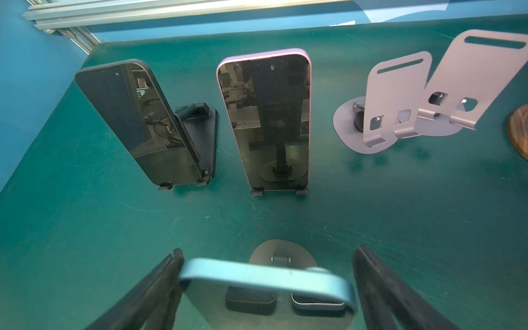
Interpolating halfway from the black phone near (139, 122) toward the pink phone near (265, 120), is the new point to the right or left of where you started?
right
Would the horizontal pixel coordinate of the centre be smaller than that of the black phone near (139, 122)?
no
